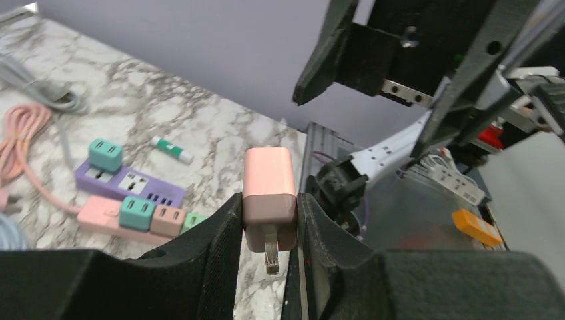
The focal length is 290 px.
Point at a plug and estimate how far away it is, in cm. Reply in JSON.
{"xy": [269, 189], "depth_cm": 13.9}
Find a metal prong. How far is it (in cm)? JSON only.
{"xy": [271, 247], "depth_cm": 13.5}
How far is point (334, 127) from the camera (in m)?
0.827
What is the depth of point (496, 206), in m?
2.402
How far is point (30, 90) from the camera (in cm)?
50.1
